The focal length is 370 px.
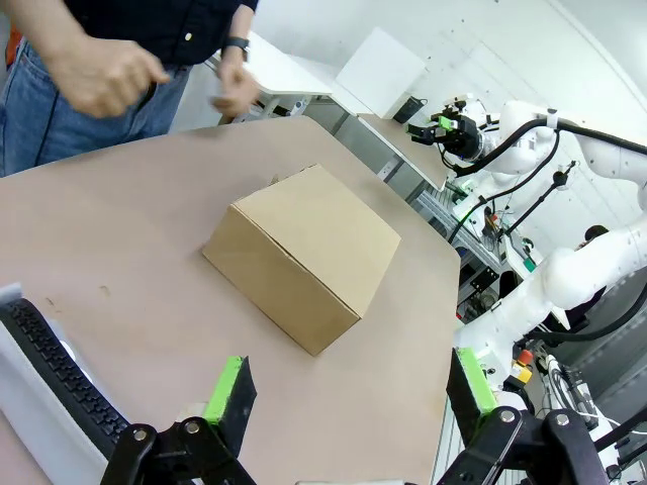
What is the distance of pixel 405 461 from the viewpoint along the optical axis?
378 mm

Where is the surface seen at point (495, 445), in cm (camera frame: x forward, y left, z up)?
(7.6, -4.3, -5.0)

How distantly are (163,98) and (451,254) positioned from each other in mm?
778

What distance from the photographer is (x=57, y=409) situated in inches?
5.79

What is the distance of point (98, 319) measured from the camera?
280 mm

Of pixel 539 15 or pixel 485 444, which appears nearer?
pixel 485 444

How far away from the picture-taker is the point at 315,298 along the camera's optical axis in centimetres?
37.2

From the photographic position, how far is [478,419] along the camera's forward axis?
0.315ft

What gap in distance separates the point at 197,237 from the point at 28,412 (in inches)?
11.64

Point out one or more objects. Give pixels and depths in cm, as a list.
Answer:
- box [302, 252]: 38.3 cm

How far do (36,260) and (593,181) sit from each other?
12.021 ft

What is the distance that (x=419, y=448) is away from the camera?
1.328ft

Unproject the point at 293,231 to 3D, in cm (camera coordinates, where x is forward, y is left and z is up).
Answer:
(39.8, 3.3, 1.8)

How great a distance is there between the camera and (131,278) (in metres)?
0.332

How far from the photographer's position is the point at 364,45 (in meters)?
1.851

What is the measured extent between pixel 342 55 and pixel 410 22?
2.212 ft

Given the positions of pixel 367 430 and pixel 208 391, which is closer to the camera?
pixel 208 391
